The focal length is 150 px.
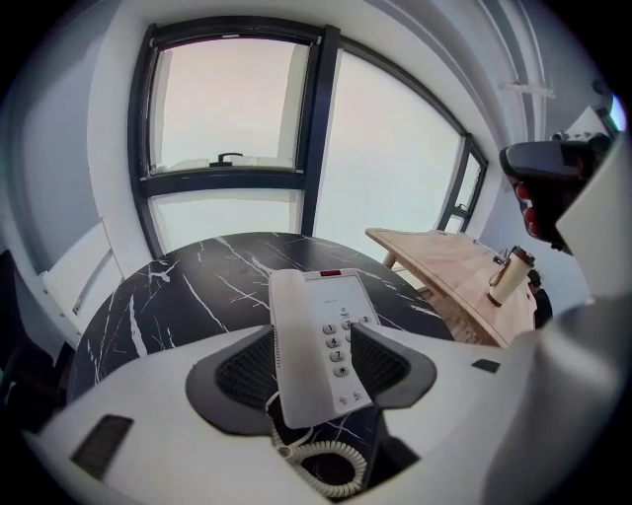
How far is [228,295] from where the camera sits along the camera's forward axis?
0.881 ft

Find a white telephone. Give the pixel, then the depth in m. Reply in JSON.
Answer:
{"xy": [331, 335], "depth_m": 0.181}

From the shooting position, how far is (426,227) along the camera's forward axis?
1376mm

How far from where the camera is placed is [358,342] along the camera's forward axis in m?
0.080

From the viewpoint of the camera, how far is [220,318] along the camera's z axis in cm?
22.3

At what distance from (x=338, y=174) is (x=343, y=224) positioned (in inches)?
13.45

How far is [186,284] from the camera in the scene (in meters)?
0.268

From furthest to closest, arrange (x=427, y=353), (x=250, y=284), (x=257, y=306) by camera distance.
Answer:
(x=250, y=284), (x=257, y=306), (x=427, y=353)

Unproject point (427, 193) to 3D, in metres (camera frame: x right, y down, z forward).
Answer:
(1.054, -0.553, 1.150)

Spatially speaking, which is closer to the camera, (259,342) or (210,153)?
(259,342)

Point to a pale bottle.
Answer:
(509, 277)

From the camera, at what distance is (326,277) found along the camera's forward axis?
0.807ft

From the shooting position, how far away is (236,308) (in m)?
0.247

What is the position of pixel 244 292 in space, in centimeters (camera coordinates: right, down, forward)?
(-14.3, 8.2, 28.3)

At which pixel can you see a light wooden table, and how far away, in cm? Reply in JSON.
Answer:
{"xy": [444, 266], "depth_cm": 43.3}

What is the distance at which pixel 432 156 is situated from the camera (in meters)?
0.961

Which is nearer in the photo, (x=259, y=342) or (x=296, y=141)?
(x=259, y=342)

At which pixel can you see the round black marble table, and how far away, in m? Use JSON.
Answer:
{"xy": [187, 282], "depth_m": 0.273}

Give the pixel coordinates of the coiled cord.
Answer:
[331,464]

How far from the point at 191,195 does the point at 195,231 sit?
0.202m

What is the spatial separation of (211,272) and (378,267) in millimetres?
446

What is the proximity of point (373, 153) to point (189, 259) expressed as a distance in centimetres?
110.1
